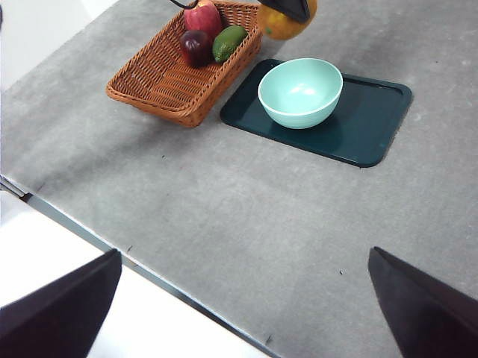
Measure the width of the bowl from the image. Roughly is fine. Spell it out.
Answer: Twelve centimetres.
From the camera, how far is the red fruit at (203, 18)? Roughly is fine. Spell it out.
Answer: Sixty-two centimetres.
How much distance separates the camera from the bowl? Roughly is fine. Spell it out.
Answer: Fifty-three centimetres.
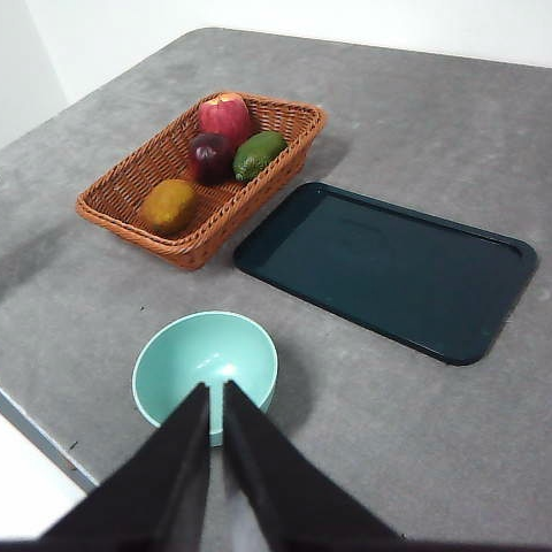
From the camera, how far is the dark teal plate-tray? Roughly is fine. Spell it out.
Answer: Fifty centimetres.
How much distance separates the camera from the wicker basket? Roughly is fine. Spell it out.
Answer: Sixty-four centimetres.
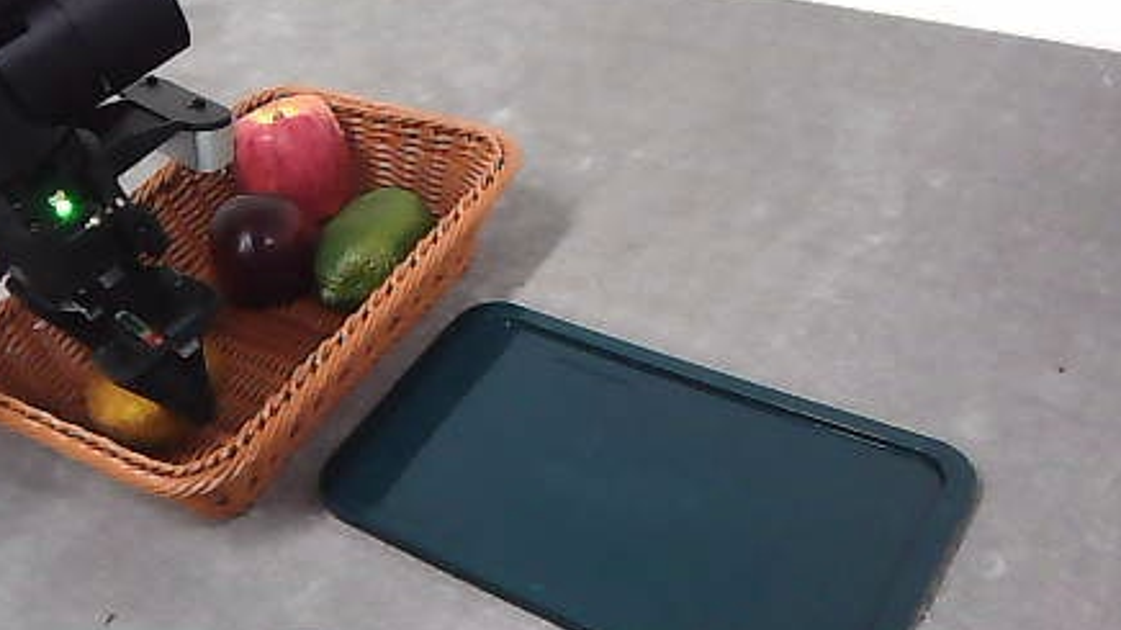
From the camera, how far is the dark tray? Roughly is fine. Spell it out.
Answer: Fifty-one centimetres.
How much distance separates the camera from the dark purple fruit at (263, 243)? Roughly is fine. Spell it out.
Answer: Sixty-one centimetres.
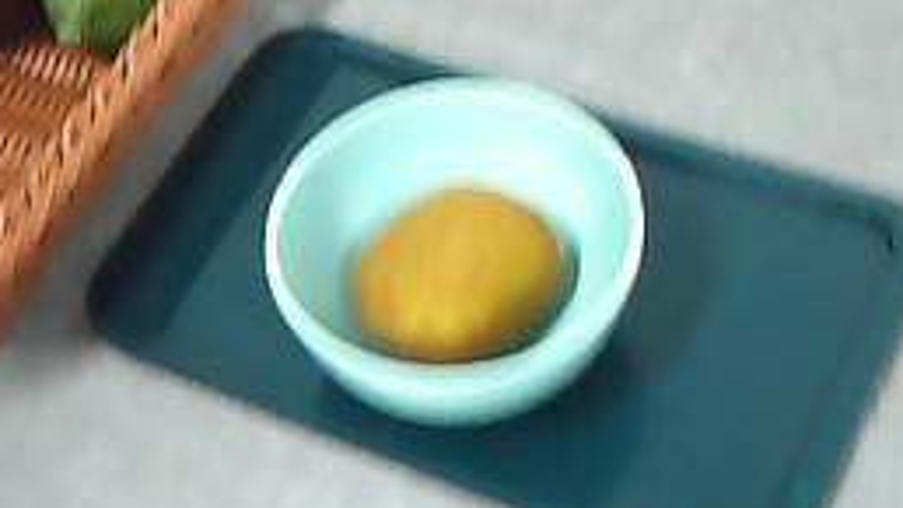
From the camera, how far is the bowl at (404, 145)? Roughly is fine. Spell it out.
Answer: Fifty-three centimetres.
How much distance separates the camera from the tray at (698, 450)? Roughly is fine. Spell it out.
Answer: Fifty-one centimetres.
